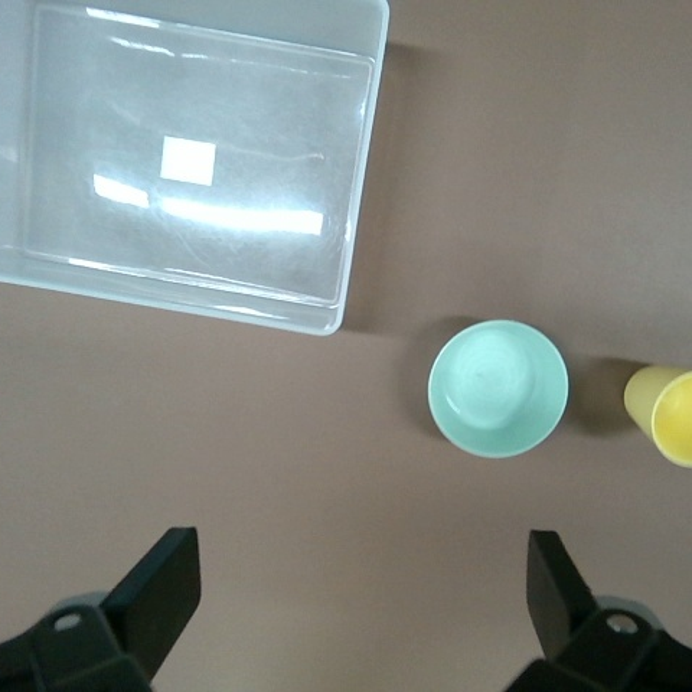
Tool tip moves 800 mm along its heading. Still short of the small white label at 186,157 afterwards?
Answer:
no
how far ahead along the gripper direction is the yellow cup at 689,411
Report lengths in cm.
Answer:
33.0 cm
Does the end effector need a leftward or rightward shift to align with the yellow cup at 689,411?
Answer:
right
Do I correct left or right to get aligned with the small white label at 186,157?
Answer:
left
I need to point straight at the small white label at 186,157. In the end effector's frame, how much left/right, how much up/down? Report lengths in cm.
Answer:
17.4 cm left, 20.2 cm up
